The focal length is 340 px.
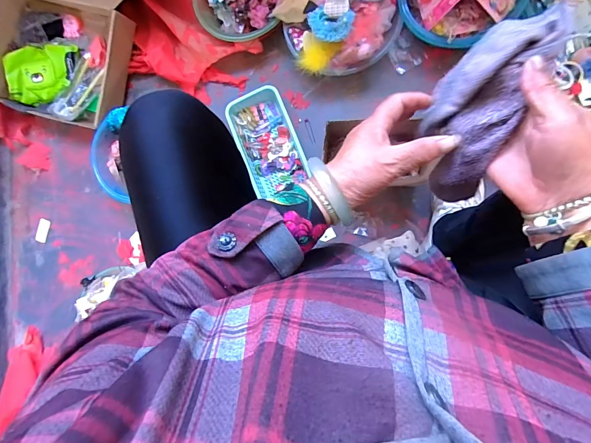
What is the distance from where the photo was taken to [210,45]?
30.22 inches

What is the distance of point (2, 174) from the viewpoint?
0.847 metres

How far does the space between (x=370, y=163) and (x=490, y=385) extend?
0.606 feet

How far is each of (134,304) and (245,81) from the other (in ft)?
2.205

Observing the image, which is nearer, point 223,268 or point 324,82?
point 223,268

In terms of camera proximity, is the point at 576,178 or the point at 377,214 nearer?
the point at 576,178

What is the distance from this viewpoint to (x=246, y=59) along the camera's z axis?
805 mm

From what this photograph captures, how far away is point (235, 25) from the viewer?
29.39 inches

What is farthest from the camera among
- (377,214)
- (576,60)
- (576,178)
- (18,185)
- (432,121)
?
(18,185)

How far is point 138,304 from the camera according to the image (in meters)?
0.281

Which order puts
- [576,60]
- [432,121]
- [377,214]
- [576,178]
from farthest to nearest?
[377,214]
[576,60]
[432,121]
[576,178]

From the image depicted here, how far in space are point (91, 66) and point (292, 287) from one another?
2.800ft

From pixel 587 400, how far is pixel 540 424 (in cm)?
5.4

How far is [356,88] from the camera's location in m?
0.793

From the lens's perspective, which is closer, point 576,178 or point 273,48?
point 576,178

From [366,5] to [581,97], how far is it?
0.390 meters

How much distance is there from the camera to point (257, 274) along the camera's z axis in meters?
0.308

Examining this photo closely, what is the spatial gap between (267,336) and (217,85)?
0.749m

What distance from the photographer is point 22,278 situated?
0.888 m

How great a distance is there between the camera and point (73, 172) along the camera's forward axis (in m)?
0.918

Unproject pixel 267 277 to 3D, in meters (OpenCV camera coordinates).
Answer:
(-0.027, 0.051, 0.317)

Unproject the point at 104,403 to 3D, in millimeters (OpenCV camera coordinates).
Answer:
(-83, 78, 142)

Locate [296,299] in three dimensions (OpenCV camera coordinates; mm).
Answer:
(0, 51, 225)
